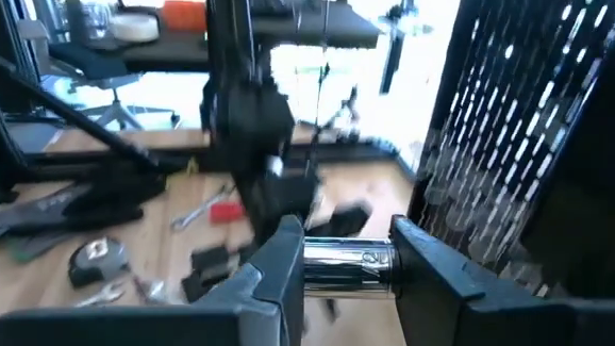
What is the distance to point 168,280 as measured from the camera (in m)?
0.47

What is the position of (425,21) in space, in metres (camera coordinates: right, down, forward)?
(0.730, -0.937, 2.106)

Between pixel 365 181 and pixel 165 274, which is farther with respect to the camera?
pixel 365 181

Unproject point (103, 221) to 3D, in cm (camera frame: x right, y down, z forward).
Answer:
(-30.6, 7.4, 52.2)

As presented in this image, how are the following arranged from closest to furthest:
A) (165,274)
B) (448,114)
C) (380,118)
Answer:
(448,114)
(165,274)
(380,118)

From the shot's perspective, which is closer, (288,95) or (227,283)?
(227,283)

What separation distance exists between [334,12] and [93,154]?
32.45 inches

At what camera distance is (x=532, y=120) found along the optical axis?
27.9 cm

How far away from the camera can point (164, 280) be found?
0.47m

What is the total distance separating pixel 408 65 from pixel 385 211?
1997mm

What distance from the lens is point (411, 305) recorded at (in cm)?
8.1

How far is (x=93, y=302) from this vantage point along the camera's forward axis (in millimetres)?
430

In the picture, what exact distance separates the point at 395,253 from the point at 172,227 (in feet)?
1.71

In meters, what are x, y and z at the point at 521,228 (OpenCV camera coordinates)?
(0.192, 0.049, 0.301)

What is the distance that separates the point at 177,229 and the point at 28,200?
0.26 metres

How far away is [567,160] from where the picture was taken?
0.817 feet

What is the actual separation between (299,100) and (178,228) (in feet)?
1.80

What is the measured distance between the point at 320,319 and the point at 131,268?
27.0 centimetres

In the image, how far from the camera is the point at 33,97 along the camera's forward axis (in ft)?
1.74

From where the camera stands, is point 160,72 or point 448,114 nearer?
point 448,114

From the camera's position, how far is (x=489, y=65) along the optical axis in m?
0.32

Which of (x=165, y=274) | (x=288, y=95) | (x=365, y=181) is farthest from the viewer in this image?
(x=365, y=181)

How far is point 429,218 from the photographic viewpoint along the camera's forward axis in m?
0.44
